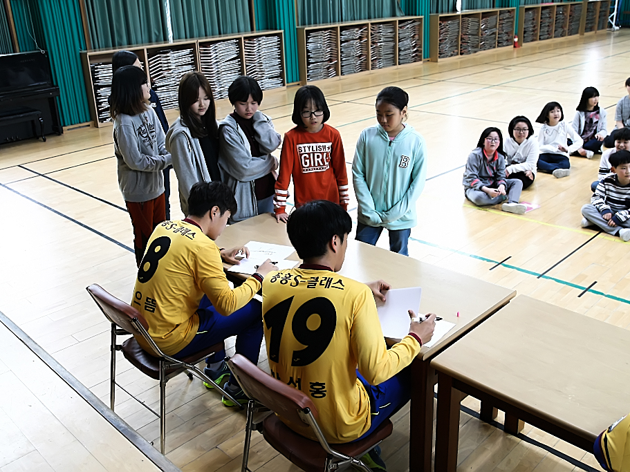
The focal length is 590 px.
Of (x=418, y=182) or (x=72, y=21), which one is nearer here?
(x=418, y=182)

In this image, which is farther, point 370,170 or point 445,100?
point 445,100

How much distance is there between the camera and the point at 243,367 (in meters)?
1.81

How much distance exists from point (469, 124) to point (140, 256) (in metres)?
5.37

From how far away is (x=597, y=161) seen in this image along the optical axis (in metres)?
6.33

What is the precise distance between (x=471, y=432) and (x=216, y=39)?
338 inches

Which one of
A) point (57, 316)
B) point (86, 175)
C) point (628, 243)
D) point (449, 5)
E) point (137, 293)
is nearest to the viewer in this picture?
point (137, 293)

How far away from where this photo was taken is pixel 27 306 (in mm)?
3694

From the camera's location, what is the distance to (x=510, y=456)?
2365mm

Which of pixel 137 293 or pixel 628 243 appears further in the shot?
pixel 628 243

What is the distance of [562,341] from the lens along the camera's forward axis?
192cm

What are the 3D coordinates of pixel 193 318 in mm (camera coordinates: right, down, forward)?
(-502, 342, 2423)

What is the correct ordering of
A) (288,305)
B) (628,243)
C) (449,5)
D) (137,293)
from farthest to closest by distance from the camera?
(449,5)
(628,243)
(137,293)
(288,305)

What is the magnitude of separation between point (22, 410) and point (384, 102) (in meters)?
2.26

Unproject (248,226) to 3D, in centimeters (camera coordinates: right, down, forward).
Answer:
(-35, -5, 309)

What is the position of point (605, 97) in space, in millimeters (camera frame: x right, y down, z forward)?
(4429, -2110, 8969)

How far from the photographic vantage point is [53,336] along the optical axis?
3.35 m

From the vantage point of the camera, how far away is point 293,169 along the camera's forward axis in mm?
3207

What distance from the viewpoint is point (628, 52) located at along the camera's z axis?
13.9 m

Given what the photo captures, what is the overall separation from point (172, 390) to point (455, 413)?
1.50 m

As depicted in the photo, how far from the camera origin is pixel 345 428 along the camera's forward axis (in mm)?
1809

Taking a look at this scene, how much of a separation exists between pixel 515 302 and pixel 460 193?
3409 millimetres

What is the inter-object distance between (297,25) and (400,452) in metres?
9.99
